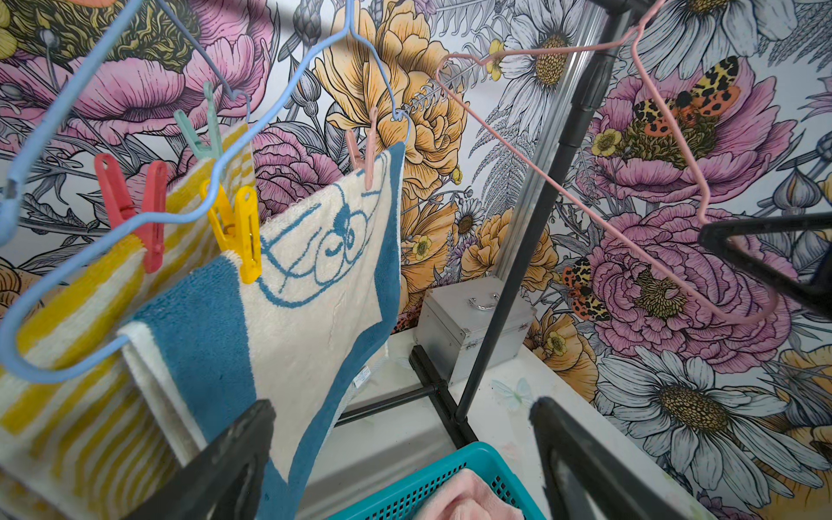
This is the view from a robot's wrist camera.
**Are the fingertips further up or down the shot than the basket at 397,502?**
The fingertips are further up in the shot.

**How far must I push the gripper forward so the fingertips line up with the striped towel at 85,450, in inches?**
Moving straight along its axis, the tool tip reaches the level of the striped towel at 85,450 after 0.4in.

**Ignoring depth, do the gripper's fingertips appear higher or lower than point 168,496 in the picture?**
In the picture, the gripper's fingertips appear higher than point 168,496.

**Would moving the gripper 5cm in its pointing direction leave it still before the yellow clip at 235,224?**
Yes.

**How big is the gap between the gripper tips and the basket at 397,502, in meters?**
Measured at the fingertips, my distance to the basket at 397,502 is 0.421m.

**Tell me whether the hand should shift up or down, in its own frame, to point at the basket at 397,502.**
In the gripper's frame, the vertical direction toward the basket at 397,502 is down.

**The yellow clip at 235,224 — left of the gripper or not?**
Yes.

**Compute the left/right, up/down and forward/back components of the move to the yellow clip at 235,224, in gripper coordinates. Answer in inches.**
The fingertips will meet the yellow clip at 235,224 after a gripper-frame move of 3.6in left, 1.2in up and 3.2in forward.

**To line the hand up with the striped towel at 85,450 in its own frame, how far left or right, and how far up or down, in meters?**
The alignment correction needed for the striped towel at 85,450 in the gripper's own frame is 0.134m left and 0.036m down.

